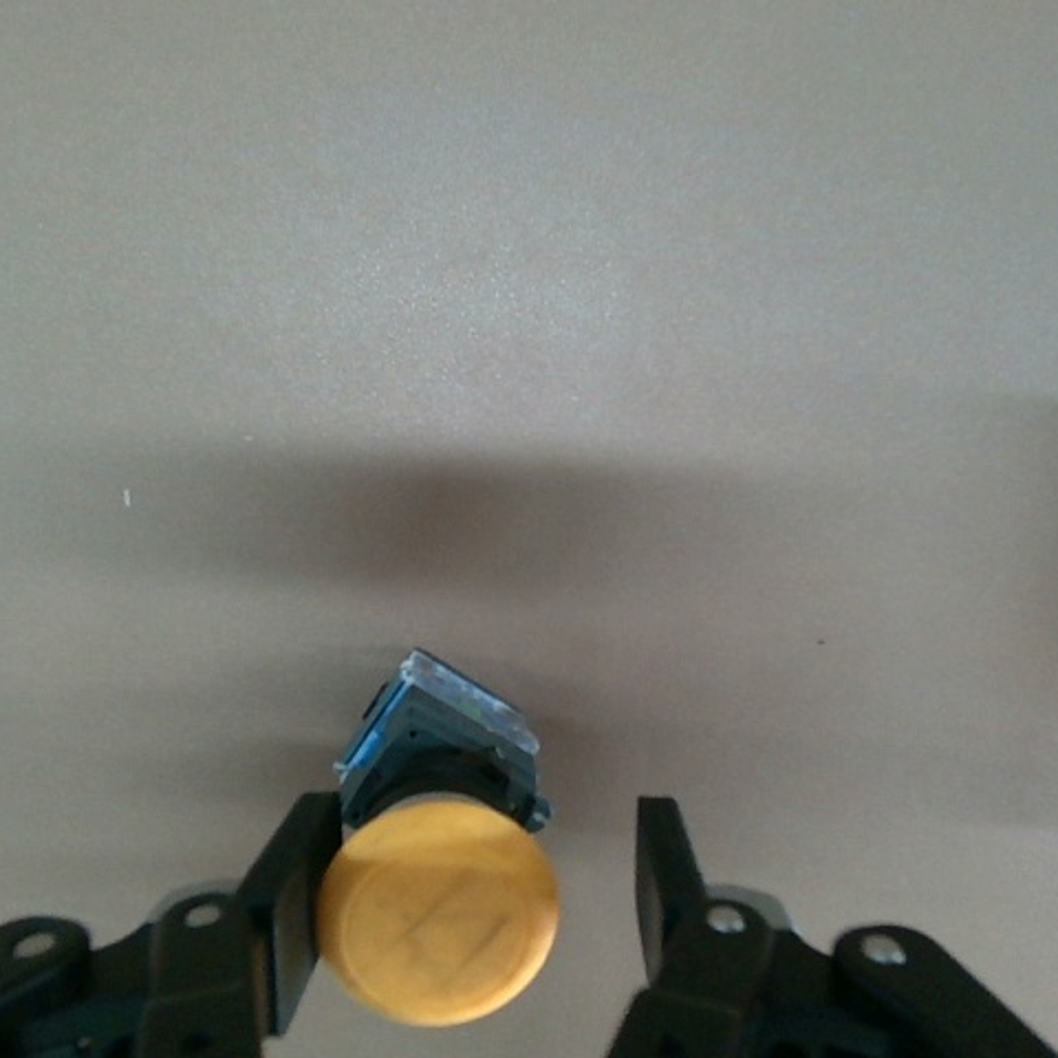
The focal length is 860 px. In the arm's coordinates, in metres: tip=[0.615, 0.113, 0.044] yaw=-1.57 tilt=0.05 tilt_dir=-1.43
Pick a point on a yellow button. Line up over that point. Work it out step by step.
Yellow button: pixel (439, 909)
Where the gripper would land: (493, 842)
Offset right in the picture: about -0.008 m
Offset up in the picture: about 0.009 m, after correcting for the viewing angle (in raw pixels, the point is below the landing spot)
Picture right, in the arm's axes = (cos(yaw), sin(yaw)) = (cos(-1.57), sin(-1.57)) = (0.001, -1.000)
Picture up, in the arm's axes = (-sin(yaw), cos(yaw)) = (1.000, 0.001)
Move = offset right * picture right + offset up * picture up = -0.008 * (0.001, -1.000) + 0.009 * (1.000, 0.001) = (0.009, 0.008) m
New position = tip + move = (0.615, 0.113) + (0.009, 0.008) = (0.624, 0.121) m
Length of the move = sqrt(0.009^2 + 0.008^2) = 0.012 m
Lined up already (within 0.02 m)? 0.012 < 0.02, so yes
